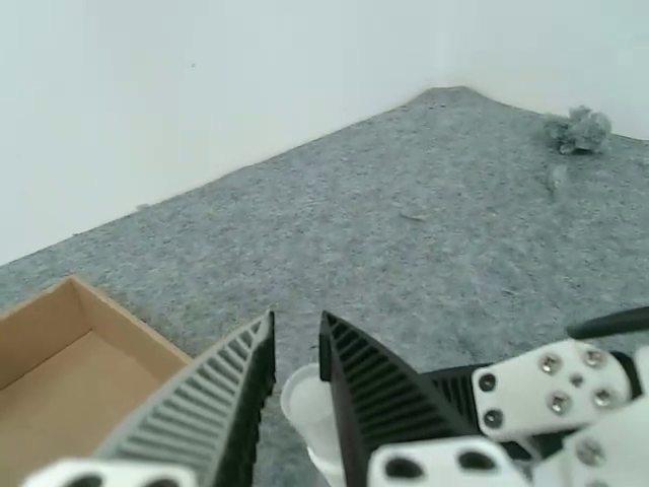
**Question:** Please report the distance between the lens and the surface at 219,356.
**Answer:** 0.108 m

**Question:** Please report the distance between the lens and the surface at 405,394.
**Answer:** 0.091 m

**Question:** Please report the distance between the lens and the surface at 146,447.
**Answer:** 0.078 m

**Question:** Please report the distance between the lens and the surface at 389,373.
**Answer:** 0.099 m

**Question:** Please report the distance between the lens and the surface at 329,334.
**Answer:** 0.125 m

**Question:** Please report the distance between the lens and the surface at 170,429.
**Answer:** 0.083 m

